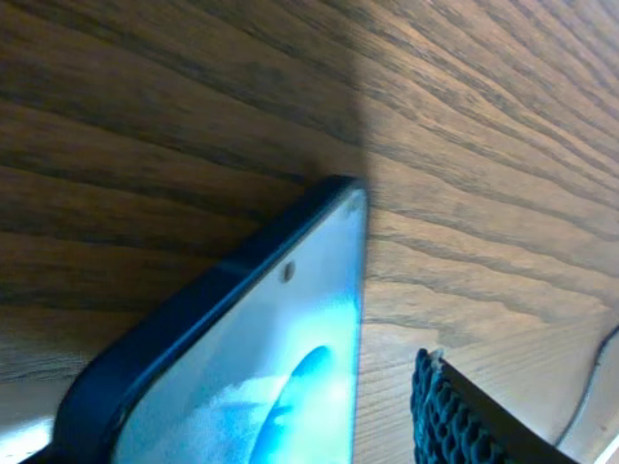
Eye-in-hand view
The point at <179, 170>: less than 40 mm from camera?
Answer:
no
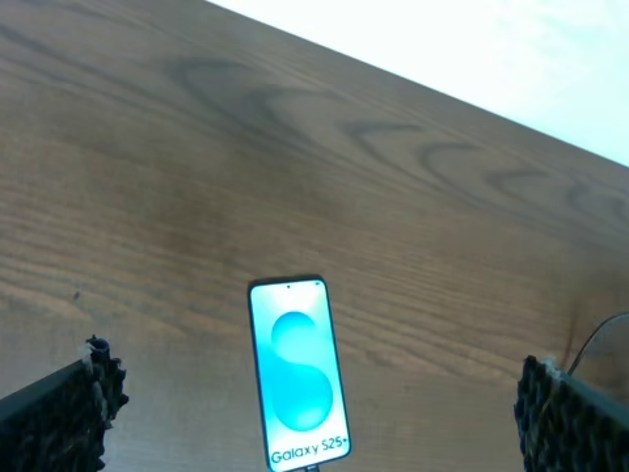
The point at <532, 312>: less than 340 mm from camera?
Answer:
no
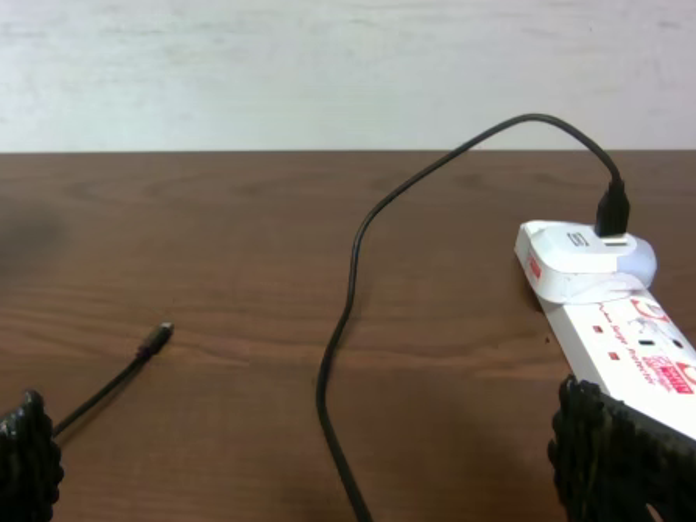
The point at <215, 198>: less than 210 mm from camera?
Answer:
no
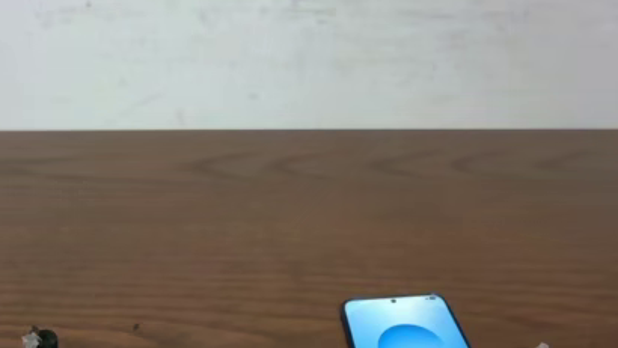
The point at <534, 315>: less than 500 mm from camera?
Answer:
yes
